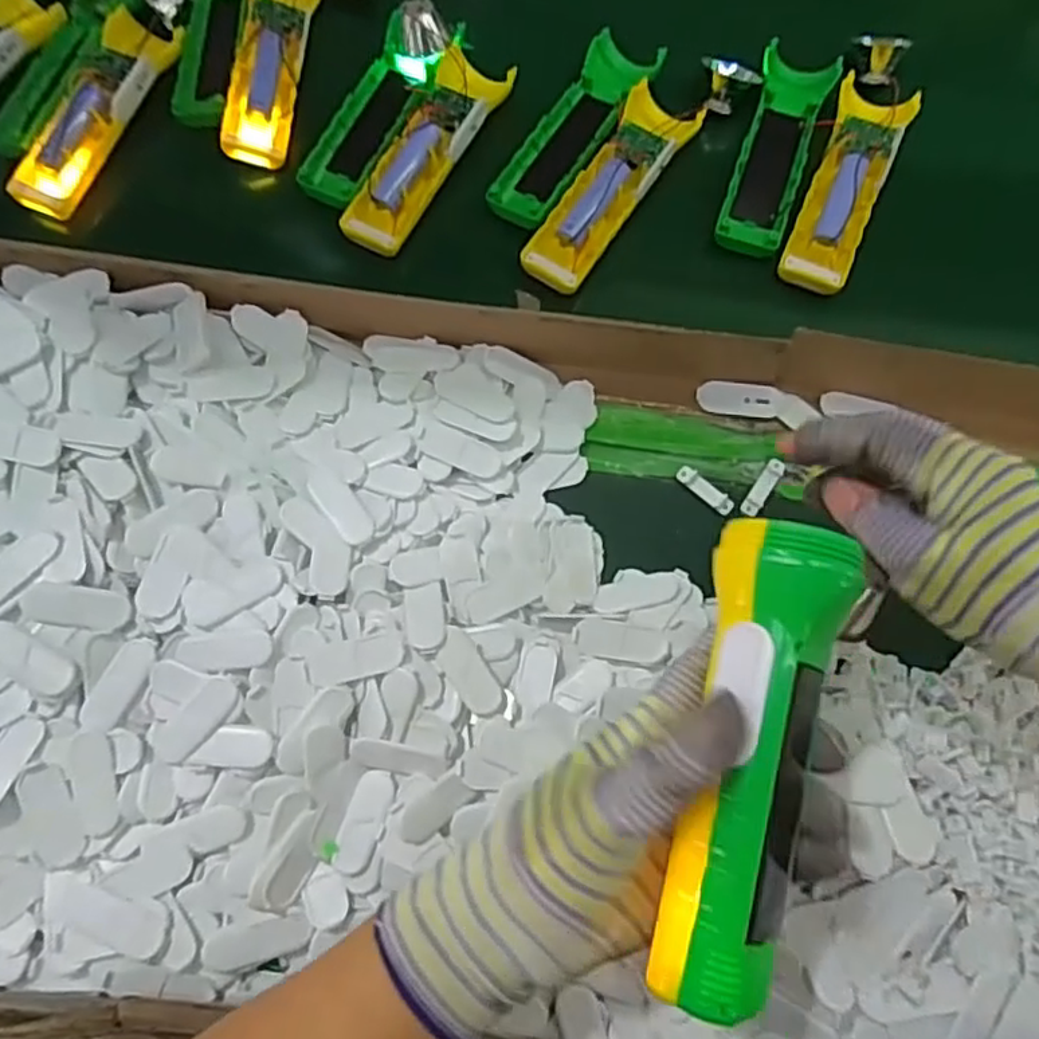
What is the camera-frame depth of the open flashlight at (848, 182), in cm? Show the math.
Opposite edges: (901, 38), (812, 292)
Real span parallel to the image plane ≈ 17.8 cm
Span in the image = √((901 − 812)² + (292 − 38)²) = 269 px
Focal length ≈ 780 px
Distance = focal length × real span ÷ span in the image = 780 × 17.8 ÷ 269 = 51.6 cm
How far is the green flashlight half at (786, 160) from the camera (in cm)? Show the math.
Opposite edges: (778, 38), (720, 246)
Real span parallel to the image plane ≈ 14.6 cm
Span in the image = √((778 − 720)² + (246 − 38)²) = 216 px
Distance = focal length × real span ÷ span in the image = 780 × 14.6 ÷ 216 = 52.7 cm
